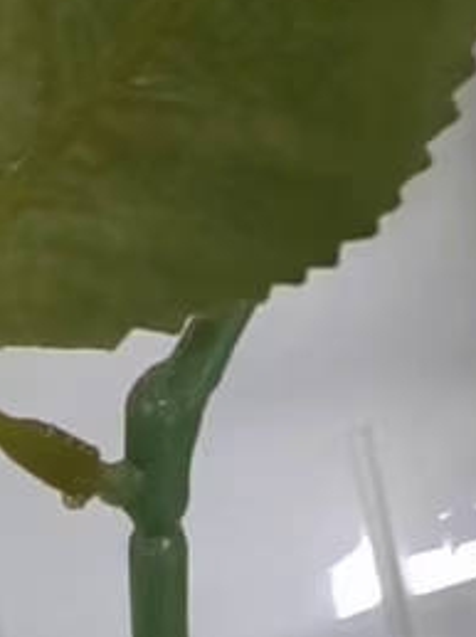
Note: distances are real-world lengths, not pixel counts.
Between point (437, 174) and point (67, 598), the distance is 0.144 m.
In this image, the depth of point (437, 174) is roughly 0.253 m.
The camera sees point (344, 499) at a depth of 0.262 m.
